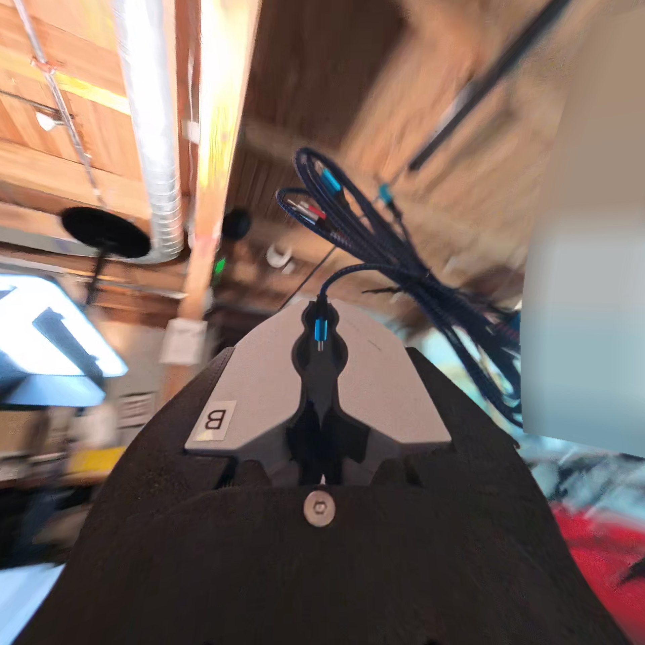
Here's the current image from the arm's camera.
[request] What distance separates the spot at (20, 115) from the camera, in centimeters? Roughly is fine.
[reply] 237 cm
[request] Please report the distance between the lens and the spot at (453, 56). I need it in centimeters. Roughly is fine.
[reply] 196 cm
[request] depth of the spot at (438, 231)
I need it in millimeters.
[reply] 3748 mm
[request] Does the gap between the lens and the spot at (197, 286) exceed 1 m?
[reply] Yes
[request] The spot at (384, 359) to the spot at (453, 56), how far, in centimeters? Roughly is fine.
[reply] 285 cm
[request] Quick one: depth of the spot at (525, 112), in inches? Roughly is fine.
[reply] 91 in
